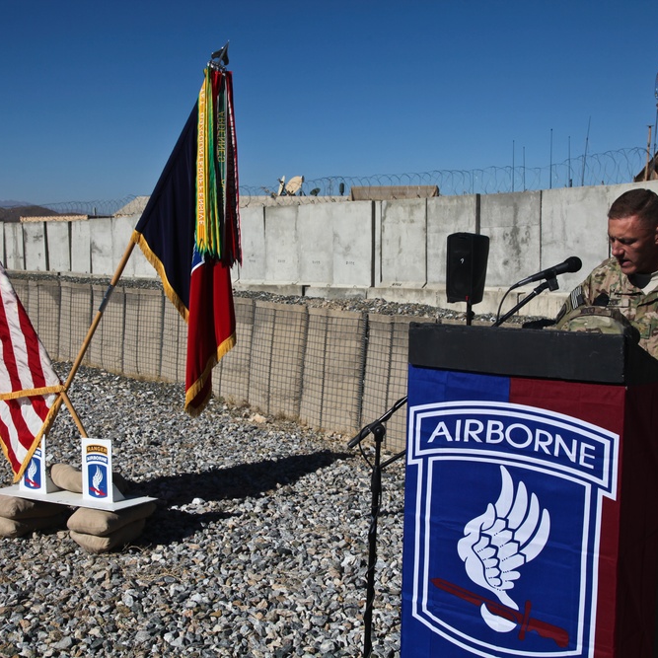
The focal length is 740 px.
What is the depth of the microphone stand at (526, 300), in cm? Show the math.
Opposite edges: (492, 325), (557, 284)
Physical size ≈ 30.2 cm
Size in pixels = √((557 - 492)² + (325 - 284)²) = 77 px
Distance = focal length · physical size / size in pixels = 740 · 30.2 / 77 = 290.2 cm
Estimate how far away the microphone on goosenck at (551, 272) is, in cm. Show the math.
Opposite edges: (510, 289), (578, 257)
Physical size ≈ 29.2 cm
Size in pixels = √((578 - 510)² + (289 - 257)²) = 75 px
Distance = focal length · physical size / size in pixels = 740 · 29.2 / 75 = 288.1 cm
